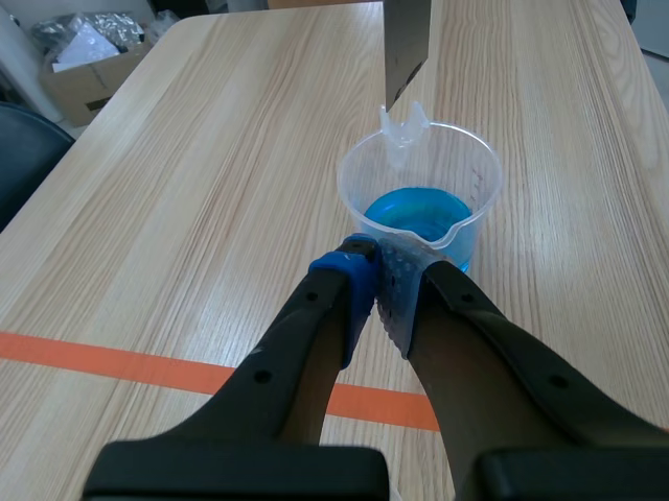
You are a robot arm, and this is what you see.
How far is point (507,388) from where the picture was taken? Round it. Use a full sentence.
Judging by eye, point (507,388) is 7 cm from the camera.
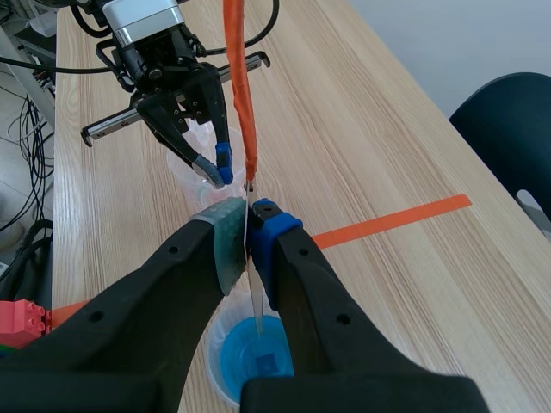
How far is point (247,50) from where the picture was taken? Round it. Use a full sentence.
Judging by eye, point (247,50) is 62 cm from the camera.
